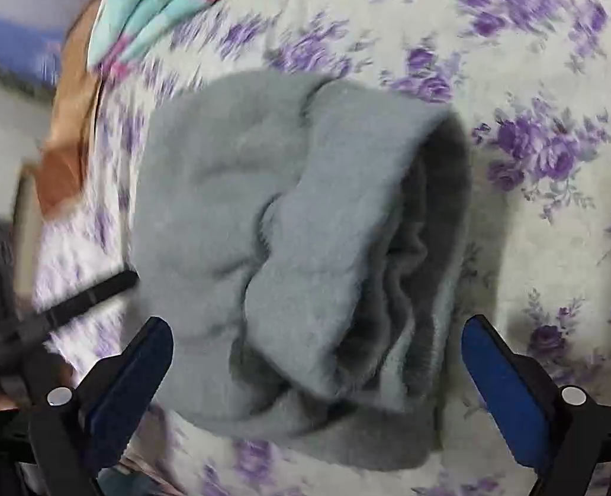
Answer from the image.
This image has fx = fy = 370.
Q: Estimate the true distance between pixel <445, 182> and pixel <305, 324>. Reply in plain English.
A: In the real scene, pixel <445, 182> and pixel <305, 324> are separated by 72 mm, point to point.
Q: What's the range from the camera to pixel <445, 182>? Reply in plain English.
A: In this image, the depth of pixel <445, 182> is roughly 126 mm.
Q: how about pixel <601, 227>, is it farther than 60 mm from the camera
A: Yep
